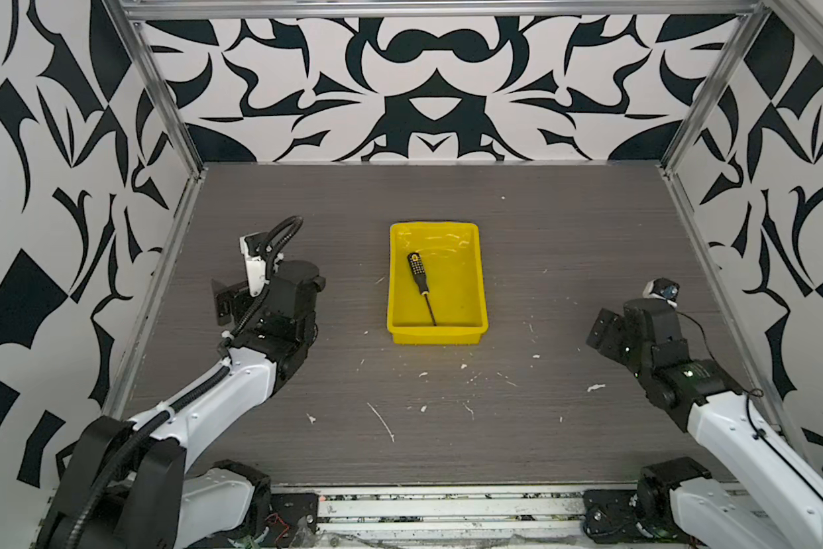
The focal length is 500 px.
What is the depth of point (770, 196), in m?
0.946
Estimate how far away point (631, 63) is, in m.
1.078
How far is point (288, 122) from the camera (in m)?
1.194
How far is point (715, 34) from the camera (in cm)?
101.7
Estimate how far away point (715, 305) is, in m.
1.021
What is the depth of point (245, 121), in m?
1.186
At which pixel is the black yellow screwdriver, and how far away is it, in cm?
(416, 262), 101.8 cm
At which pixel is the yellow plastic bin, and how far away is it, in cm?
(450, 253), 107.0 cm
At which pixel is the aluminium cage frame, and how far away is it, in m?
(774, 1), 0.898 m
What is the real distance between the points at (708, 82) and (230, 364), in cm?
109.8
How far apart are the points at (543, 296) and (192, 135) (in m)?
0.899
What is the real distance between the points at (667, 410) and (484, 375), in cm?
35.3
